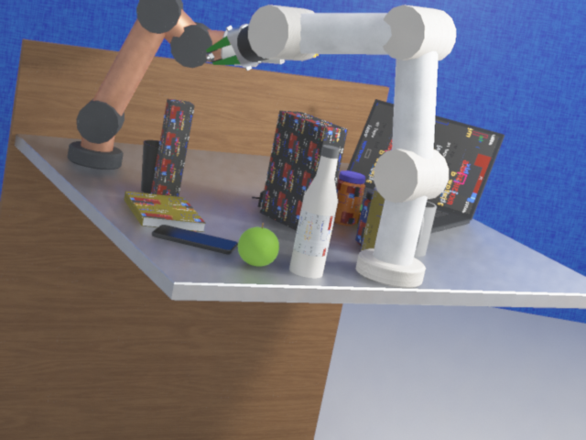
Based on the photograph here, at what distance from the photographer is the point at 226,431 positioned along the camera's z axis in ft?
10.694

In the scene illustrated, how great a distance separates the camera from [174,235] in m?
2.120

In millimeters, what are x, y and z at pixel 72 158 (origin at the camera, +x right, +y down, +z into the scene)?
(-481, -135, 2544)

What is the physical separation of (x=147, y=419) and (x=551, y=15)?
8.627 feet

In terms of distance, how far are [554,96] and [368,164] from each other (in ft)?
7.398

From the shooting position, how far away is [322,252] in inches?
80.75

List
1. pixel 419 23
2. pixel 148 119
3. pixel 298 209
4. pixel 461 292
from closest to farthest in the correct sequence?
pixel 419 23
pixel 461 292
pixel 298 209
pixel 148 119

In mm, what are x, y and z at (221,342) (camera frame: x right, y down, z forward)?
(-195, 332, 3162)

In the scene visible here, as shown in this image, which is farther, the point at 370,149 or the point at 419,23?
the point at 370,149

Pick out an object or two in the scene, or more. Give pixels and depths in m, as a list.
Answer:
- phone (195, 238): 2.124 m
- box (172, 148): 2.338 m

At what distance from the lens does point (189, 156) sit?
112.48 inches

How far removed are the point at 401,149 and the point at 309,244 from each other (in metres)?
0.236

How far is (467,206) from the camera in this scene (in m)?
2.742

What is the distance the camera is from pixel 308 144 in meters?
2.324

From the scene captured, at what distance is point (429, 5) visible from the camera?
4.792 m

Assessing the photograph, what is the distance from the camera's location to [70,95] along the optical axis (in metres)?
2.759

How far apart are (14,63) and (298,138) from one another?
274.7 cm
